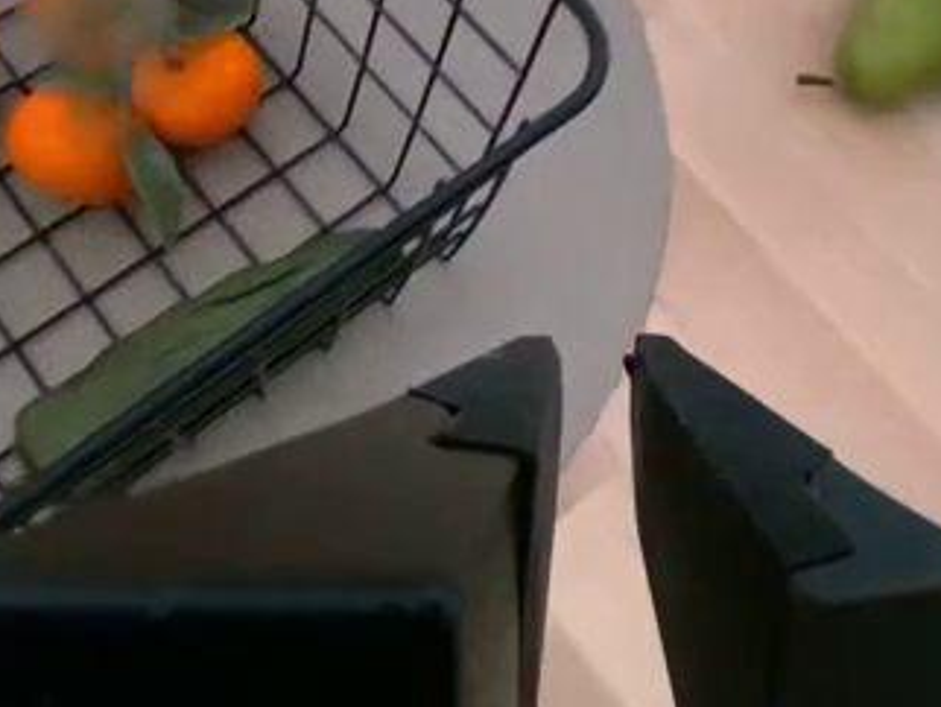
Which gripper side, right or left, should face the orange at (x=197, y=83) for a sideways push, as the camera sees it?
Left
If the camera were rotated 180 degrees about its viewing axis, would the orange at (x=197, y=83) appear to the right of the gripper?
Yes
